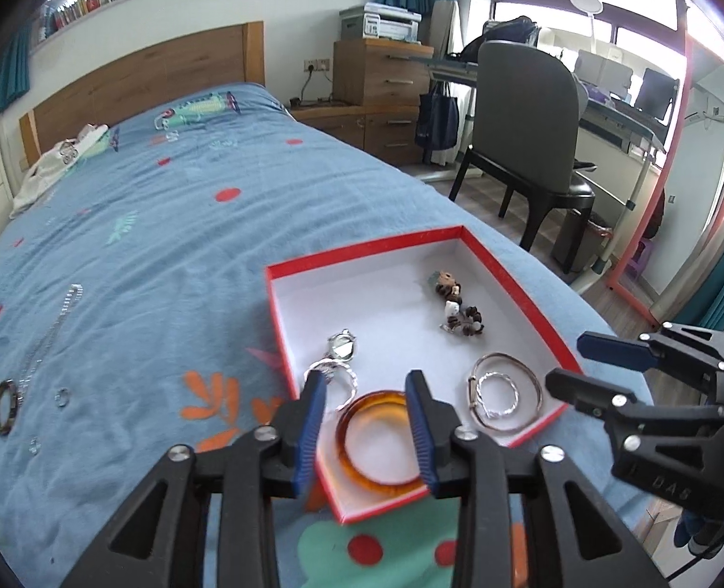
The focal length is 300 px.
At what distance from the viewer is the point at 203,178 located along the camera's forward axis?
479mm

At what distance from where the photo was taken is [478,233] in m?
0.364

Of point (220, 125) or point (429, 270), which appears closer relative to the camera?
point (429, 270)

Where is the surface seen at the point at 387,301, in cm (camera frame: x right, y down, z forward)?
(2.3, 0.7, 26.7)

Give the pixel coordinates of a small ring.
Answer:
[61,398]

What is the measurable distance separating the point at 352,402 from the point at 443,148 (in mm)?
1681

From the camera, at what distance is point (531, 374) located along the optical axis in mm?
214

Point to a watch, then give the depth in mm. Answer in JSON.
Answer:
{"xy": [341, 348], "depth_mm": 226}

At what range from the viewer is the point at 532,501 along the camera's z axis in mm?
54

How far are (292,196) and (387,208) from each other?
13.7 cm

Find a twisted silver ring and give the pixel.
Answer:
(514, 391)

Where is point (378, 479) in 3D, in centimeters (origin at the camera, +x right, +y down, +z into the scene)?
(1.1, 12.0, 16.3)

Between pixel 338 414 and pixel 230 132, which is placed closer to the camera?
pixel 338 414

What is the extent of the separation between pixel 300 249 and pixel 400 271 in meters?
0.111

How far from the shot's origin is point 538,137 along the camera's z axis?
667 millimetres

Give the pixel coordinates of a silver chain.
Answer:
(59, 324)

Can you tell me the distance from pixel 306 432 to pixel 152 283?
0.296 metres

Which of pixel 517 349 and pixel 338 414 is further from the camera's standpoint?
pixel 517 349

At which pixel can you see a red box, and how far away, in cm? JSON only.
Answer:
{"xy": [365, 249], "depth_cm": 26.8}

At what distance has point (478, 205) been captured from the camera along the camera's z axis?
1.456 m

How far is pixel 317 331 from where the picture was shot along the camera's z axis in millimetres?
242

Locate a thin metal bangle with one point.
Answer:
(528, 367)

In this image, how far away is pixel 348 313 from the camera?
0.841 feet
